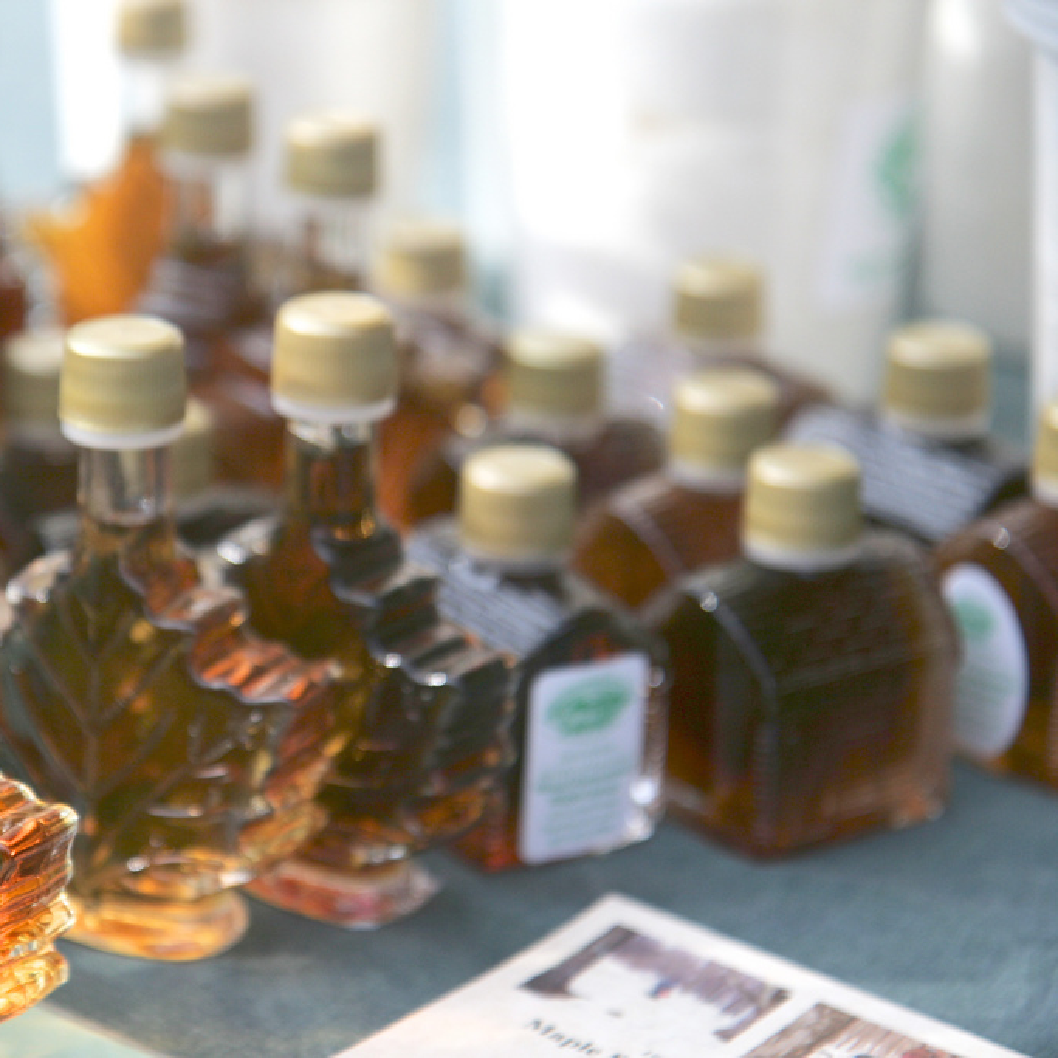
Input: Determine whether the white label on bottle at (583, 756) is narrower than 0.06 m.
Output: yep
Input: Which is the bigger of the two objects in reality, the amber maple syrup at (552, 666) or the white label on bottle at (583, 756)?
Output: amber maple syrup
